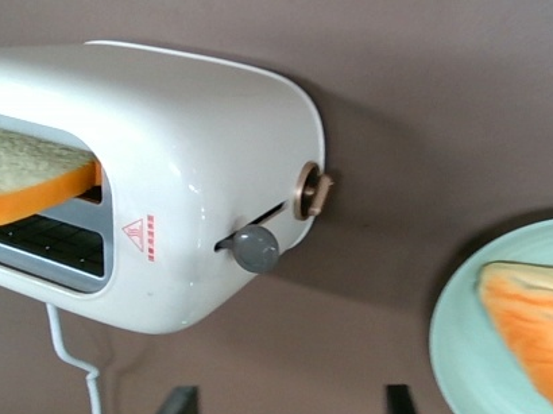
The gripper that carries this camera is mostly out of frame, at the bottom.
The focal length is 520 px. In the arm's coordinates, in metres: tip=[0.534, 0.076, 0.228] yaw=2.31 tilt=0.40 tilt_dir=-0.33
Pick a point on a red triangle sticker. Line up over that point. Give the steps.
Red triangle sticker: at (135, 231)
Where the gripper would land: (430, 196)
Offset right in the picture ≈ -0.111 m
Offset up in the picture ≈ 0.018 m (measured in the arm's xy plane; from this camera angle, the point appears below the landing spot)
Picture right, in the arm's axes = (cos(yaw), sin(yaw)) = (cos(2.31), sin(2.31)) = (-0.674, 0.739)
Picture up, in the arm's axes = (-sin(yaw), cos(yaw)) = (-0.739, -0.674)
Move = offset right * picture right + offset up * picture up = -0.111 * (-0.674, 0.739) + 0.018 * (-0.739, -0.674) = (0.062, -0.094) m
Target = tip + move = (0.534, 0.076) + (0.062, -0.094) = (0.596, -0.018) m
Length of the move = sqrt(0.062^2 + (-0.094)^2) = 0.113 m
Already lined up (within 0.02 m)? 0.113 >= 0.02, so no
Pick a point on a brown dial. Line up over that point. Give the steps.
Brown dial: at (316, 190)
Where the gripper would land: (430, 196)
Offset right in the picture ≈ -0.066 m
Offset up in the picture ≈ 0.010 m
Picture right, in the arm's axes = (cos(yaw), sin(yaw)) = (cos(2.31), sin(2.31)) = (-0.674, 0.739)
Picture up, in the arm's axes = (-sin(yaw), cos(yaw)) = (-0.739, -0.674)
Move = offset right * picture right + offset up * picture up = -0.066 * (-0.674, 0.739) + 0.010 * (-0.739, -0.674) = (0.037, -0.056) m
Target = tip + move = (0.534, 0.076) + (0.037, -0.056) = (0.571, 0.020) m
Length of the move = sqrt(0.037^2 + (-0.056)^2) = 0.067 m
Already lined up (within 0.02 m)? 0.067 >= 0.02, so no
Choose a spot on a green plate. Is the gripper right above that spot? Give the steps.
Green plate: at (484, 393)
Where the gripper would land: (430, 196)
Offset right in the picture ≈ 0.047 m
Offset up in the picture ≈ -0.143 m
Picture right, in the arm's axes = (cos(yaw), sin(yaw)) = (cos(2.31), sin(2.31)) = (-0.674, 0.739)
Picture up, in the arm's axes = (-sin(yaw), cos(yaw)) = (-0.739, -0.674)
Move = offset right * picture right + offset up * picture up = 0.047 * (-0.674, 0.739) + (-0.143) * (-0.739, -0.674) = (0.074, 0.131) m
Target = tip + move = (0.534, 0.076) + (0.074, 0.131) = (0.608, 0.207) m
Length of the move = sqrt(0.074^2 + 0.131^2) = 0.150 m
Lined up (within 0.02 m)? 0.150 >= 0.02, so no
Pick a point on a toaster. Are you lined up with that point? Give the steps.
Toaster: at (162, 162)
Where the gripper would land: (430, 196)
Offset right in the picture ≈ -0.093 m
Offset up in the picture ≈ 0.051 m
Picture right, in the arm's axes = (cos(yaw), sin(yaw)) = (cos(2.31), sin(2.31)) = (-0.674, 0.739)
Picture up, in the arm's axes = (-sin(yaw), cos(yaw)) = (-0.739, -0.674)
Move = offset right * picture right + offset up * picture up = -0.093 * (-0.674, 0.739) + 0.051 * (-0.739, -0.674) = (0.025, -0.103) m
Target = tip + move = (0.534, 0.076) + (0.025, -0.103) = (0.559, -0.027) m
Length of the move = sqrt(0.025^2 + (-0.103)^2) = 0.106 m
Lined up (within 0.02 m)? 0.106 >= 0.02, so no
